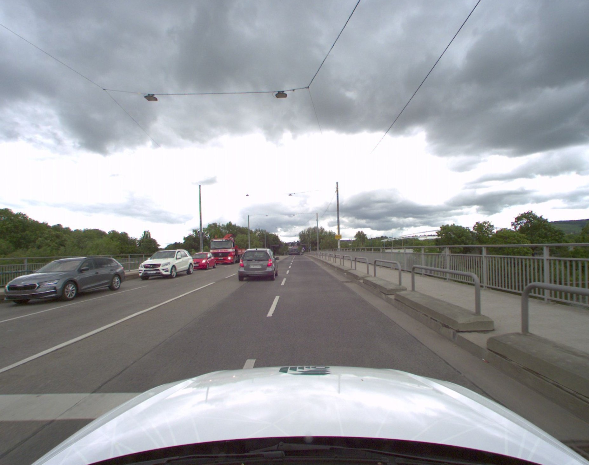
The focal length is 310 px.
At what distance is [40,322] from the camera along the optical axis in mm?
7255

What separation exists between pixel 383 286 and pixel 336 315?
288cm

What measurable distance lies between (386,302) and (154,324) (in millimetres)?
5953

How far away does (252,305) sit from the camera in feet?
27.9

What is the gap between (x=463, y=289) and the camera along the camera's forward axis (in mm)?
9241

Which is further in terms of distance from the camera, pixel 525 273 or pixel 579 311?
pixel 525 273

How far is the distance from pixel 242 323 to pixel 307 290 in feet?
16.9

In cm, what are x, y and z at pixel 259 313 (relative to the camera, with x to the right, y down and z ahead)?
(-85, 195, 739)

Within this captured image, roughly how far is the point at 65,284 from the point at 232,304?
6238 mm

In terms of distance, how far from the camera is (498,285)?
8.43 metres

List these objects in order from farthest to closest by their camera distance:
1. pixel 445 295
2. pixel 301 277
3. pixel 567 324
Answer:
pixel 301 277 > pixel 445 295 > pixel 567 324

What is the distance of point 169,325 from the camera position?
6.33 metres

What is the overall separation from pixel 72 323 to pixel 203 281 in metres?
8.62

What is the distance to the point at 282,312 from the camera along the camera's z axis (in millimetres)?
7494

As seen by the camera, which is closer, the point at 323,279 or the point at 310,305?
the point at 310,305

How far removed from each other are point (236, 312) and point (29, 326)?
4.48 m

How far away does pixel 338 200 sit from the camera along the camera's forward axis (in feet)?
145

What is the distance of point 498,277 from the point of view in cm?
841

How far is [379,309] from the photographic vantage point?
302 inches

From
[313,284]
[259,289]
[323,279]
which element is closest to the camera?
[259,289]

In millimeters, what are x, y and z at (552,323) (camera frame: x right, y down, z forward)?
(4469, 1554, 5156)

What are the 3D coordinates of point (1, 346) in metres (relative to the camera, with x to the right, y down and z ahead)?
(-4.94, 1.91, 5.21)

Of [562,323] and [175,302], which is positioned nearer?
[562,323]
